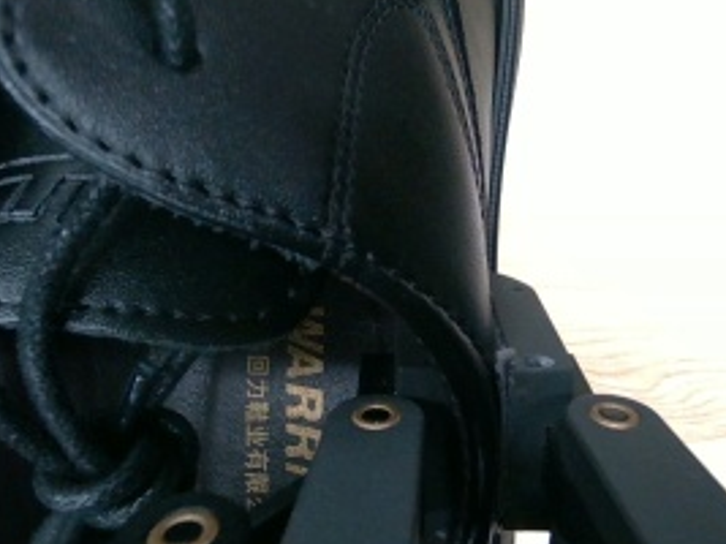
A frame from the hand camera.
Q: Depth of pixel (x=626, y=281) from the viewer? Roughly is fine. Spell it out.
A: Thirty-one centimetres
Q: Give the 3D distance separating pixel (x=175, y=69) and pixel (x=626, y=281). Roughly is fine. Spell it out.
A: Twenty-nine centimetres
Q: What's the distance from my viewpoint to pixel (x=178, y=232)? Roughly is fine. Spell it out.
A: Seven centimetres
Q: whats closer to the camera pixel (x=689, y=189) or pixel (x=275, y=213)
A: Pixel (x=275, y=213)
Q: How far does pixel (x=694, y=186) lie from the point of view of this shot? Roughly is fine. Spell it out.
A: Twenty-nine centimetres
Q: Estimate the camera's range to pixel (x=596, y=414). Roughly is fine. Spell it out.
A: Seven centimetres
Q: Depth estimate for pixel (x=175, y=69), please. Roughly is fine. Spell it out.
A: Six centimetres
